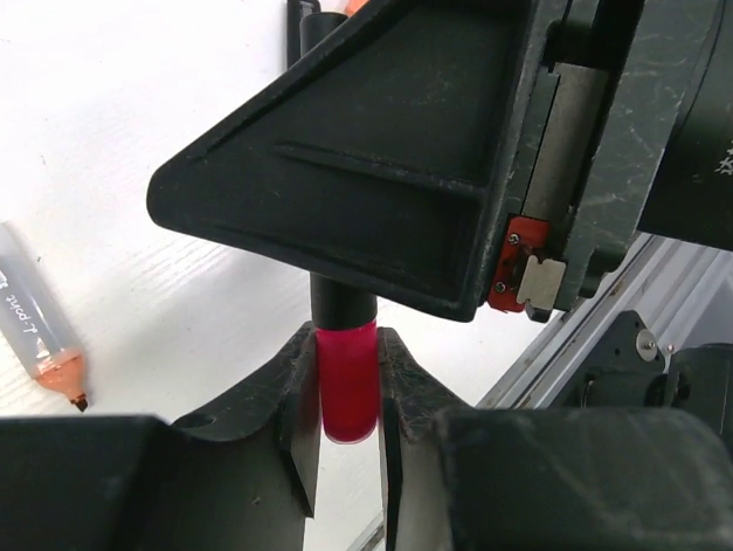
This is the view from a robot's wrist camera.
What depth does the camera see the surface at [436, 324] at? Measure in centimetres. 33.5
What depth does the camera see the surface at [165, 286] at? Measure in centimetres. 25.8
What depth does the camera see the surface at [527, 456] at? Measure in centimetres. 3.2
